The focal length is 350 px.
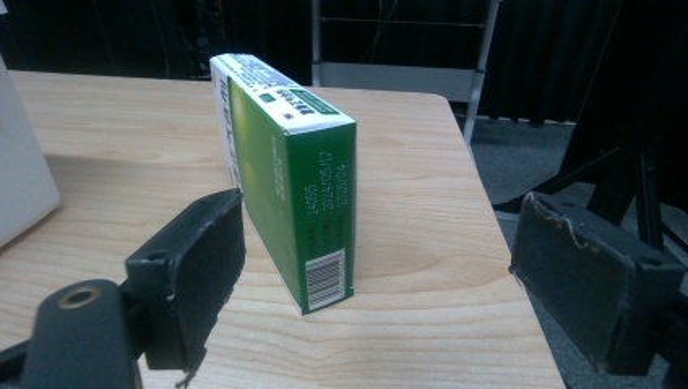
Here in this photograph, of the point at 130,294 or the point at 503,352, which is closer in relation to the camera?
the point at 130,294

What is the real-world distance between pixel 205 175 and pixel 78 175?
98 mm

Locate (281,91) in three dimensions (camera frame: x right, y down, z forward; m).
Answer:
(-0.027, -0.045, 0.154)

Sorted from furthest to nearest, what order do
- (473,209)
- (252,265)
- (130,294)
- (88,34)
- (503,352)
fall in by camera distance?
(88,34) > (473,209) > (252,265) > (503,352) > (130,294)

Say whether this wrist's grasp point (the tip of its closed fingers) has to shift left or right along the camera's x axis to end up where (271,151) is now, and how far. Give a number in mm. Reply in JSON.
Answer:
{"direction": "left", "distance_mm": 37}

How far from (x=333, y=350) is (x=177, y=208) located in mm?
151

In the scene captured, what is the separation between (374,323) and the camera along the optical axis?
0.537 ft

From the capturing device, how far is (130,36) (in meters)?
1.643

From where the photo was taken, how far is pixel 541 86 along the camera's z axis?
210.9 centimetres

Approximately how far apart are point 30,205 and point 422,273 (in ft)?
0.772

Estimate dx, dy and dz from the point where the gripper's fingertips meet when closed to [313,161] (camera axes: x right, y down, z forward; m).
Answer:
(-0.019, -0.018, 0.015)

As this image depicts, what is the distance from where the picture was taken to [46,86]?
0.484 m

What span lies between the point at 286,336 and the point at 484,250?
12.5 cm

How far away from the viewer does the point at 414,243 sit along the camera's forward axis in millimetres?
213

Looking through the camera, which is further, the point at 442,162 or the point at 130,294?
the point at 442,162

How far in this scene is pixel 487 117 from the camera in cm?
220.2

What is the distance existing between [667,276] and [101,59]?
214.1cm

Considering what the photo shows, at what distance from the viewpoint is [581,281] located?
7.2cm

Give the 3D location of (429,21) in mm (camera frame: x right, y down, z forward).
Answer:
(468, -942, 1918)

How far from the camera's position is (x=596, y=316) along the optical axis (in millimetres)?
69

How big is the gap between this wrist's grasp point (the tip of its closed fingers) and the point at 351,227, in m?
0.041

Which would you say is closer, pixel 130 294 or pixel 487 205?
pixel 130 294

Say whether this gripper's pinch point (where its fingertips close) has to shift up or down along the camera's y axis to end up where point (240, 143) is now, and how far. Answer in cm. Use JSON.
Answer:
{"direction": "up", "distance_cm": 3.4}

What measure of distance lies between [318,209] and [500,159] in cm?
183.4

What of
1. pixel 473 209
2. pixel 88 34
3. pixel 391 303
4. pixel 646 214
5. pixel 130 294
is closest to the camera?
pixel 130 294

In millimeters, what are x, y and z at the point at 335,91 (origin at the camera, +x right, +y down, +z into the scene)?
(-12, -144, 495)

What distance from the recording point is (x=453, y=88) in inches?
66.13
